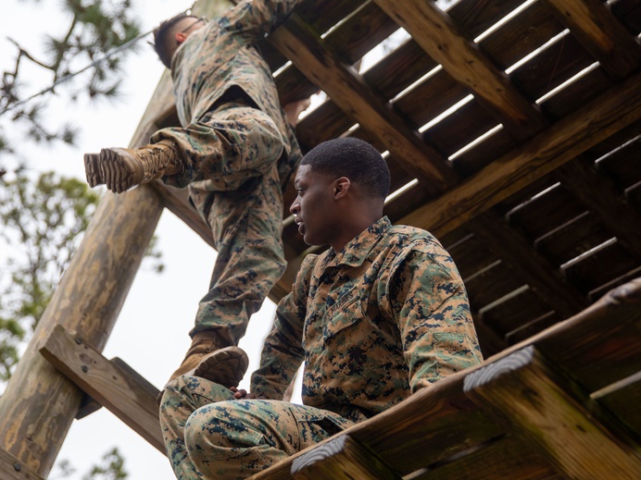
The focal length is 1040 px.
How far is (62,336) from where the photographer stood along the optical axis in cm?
540

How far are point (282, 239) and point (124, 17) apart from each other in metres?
3.27

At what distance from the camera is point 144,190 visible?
6313 mm

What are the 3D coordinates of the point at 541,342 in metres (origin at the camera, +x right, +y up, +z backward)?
(0.54, -0.25, -2.60)

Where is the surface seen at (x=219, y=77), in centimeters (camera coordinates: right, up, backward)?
(-54, 88, -559)

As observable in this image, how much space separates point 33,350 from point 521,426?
3.50 metres

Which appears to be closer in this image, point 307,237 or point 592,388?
point 592,388

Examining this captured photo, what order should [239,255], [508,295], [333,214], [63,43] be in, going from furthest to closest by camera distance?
[63,43], [508,295], [239,255], [333,214]

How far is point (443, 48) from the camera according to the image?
5191 mm

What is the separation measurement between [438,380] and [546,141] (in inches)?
102

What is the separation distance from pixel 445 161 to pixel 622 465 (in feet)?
10.2

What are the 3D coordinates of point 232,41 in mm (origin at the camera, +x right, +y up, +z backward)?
(-491, 1105, -5738)

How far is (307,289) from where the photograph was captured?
4310 millimetres

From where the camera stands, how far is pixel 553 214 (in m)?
5.77

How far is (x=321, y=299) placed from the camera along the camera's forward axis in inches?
158

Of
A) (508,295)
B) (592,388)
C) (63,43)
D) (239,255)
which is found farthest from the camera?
(63,43)

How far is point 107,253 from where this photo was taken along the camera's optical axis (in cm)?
601

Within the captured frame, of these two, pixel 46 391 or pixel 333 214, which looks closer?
pixel 333 214

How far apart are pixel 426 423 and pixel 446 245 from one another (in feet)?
10.3

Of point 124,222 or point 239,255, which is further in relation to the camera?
point 124,222

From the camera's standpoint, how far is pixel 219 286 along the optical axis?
4.96m

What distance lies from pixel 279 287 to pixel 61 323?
4.12ft

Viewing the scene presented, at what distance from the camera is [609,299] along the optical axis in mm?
2464
